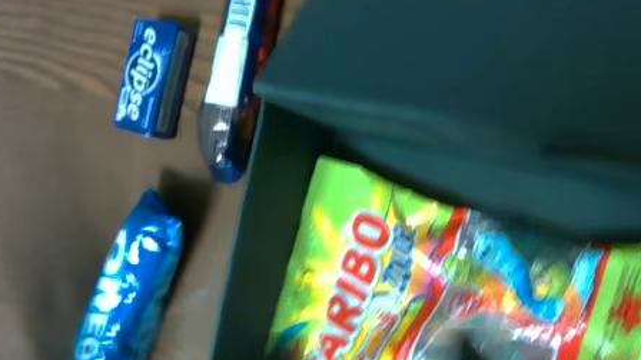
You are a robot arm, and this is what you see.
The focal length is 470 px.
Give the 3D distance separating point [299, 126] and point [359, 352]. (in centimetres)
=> 12 centimetres
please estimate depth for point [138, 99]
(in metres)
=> 0.32 metres
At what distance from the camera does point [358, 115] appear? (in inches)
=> 8 inches
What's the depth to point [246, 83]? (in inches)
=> 11 inches
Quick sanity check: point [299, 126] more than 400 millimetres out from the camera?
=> no
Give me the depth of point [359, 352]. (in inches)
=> 9 inches
